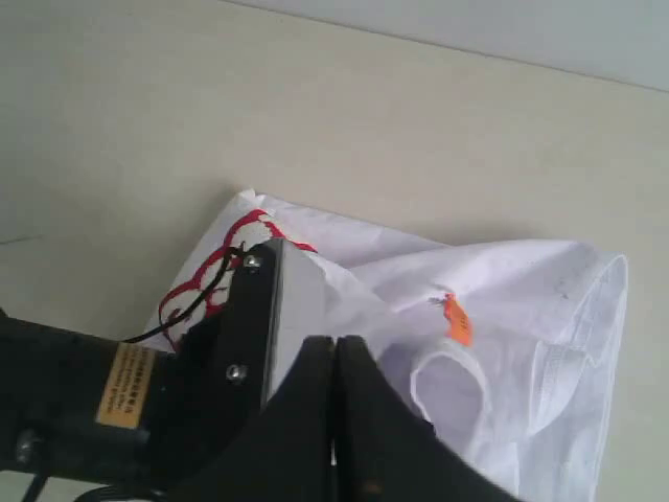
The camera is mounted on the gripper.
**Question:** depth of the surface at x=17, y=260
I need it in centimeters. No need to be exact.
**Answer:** 54 cm

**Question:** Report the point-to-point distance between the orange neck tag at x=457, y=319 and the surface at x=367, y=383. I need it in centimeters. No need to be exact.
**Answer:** 30 cm

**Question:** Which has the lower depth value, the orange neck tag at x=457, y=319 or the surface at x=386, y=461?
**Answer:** the surface at x=386, y=461

